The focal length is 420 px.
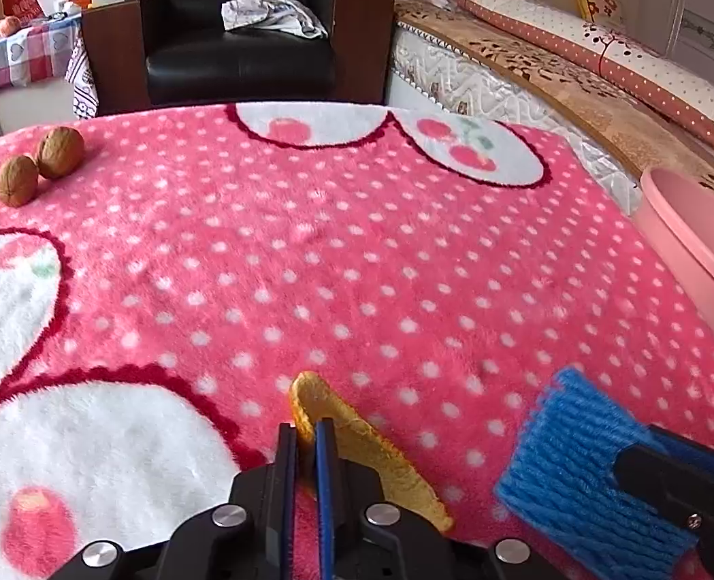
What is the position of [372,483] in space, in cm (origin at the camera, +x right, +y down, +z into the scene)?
(0.5, 4.7, 9.4)

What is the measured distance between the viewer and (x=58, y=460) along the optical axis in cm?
10.5

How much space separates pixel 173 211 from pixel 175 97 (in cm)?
108.9

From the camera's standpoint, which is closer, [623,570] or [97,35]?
[623,570]

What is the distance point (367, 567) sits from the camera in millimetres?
66

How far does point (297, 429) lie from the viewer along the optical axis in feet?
0.394

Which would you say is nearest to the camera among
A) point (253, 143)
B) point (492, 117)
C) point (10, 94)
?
point (253, 143)

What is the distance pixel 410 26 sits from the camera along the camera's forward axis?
1051mm

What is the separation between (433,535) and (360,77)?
134.0 centimetres

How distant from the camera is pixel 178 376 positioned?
138 mm

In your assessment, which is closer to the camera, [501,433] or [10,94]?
[501,433]

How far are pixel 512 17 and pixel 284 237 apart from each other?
118.7 centimetres

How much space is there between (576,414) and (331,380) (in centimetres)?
9.1

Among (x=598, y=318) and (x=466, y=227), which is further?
(x=466, y=227)

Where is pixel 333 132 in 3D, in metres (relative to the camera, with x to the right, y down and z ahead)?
(-0.015, -0.113, 0.286)

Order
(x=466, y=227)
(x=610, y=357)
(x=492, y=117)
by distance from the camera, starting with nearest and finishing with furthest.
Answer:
(x=610, y=357)
(x=466, y=227)
(x=492, y=117)

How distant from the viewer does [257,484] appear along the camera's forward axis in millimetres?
89

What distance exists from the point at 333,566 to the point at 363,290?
0.130m

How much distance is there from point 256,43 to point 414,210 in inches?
44.90

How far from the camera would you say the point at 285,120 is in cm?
28.5

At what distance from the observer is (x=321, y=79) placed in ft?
3.797

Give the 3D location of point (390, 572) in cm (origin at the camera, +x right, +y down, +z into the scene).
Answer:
(0.8, 5.2, 6.6)

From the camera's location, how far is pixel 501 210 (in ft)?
0.832
